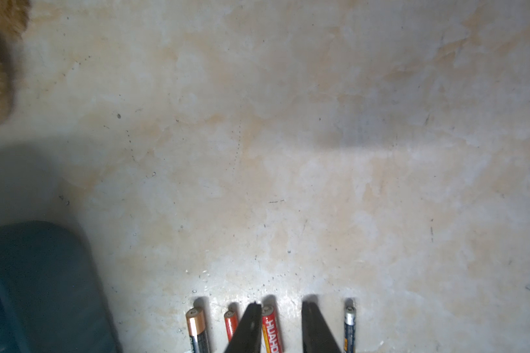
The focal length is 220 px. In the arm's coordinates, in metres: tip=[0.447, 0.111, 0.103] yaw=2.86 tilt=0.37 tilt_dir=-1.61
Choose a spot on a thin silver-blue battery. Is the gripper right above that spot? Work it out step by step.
Thin silver-blue battery: at (348, 312)
Going straight down, the gripper lands at: (286, 245)
Error right in the picture ≈ 0.052 m
Error up in the picture ≈ -0.050 m
Picture right, in the arm's axes = (cos(yaw), sin(yaw)) = (cos(2.86), sin(2.86)) = (-0.961, 0.278)
Picture up, in the arm's axes = (-sin(yaw), cos(yaw)) = (-0.278, -0.961)
Move = error right × picture right + error up × picture up = 0.052 × (-0.961, 0.278) + (-0.050) × (-0.278, -0.961) = (-0.036, 0.063) m
New position = tip + move = (0.447, 0.111) + (-0.036, 0.063) = (0.411, 0.174) m
Length of the move = √((-0.036)² + 0.063²) = 0.073 m
Lined up (within 0.02 m)? 0.073 ≥ 0.02, so no
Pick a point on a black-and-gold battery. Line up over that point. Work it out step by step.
Black-and-gold battery: at (194, 315)
Going straight down, the gripper lands at: (286, 245)
Error right in the picture ≈ -0.077 m
Error up in the picture ≈ -0.057 m
Picture right, in the arm's axes = (cos(yaw), sin(yaw)) = (cos(2.86), sin(2.86)) = (-0.961, 0.278)
Picture up, in the arm's axes = (-sin(yaw), cos(yaw)) = (-0.278, -0.961)
Move = error right × picture right + error up × picture up = -0.077 × (-0.961, 0.278) + (-0.057) × (-0.278, -0.961) = (0.090, 0.033) m
New position = tip + move = (0.447, 0.111) + (0.090, 0.033) = (0.537, 0.144) m
Length of the move = √(0.090² + 0.033²) = 0.096 m
Lined up before moving (within 0.02 m)? 0.096 ≥ 0.02, so no
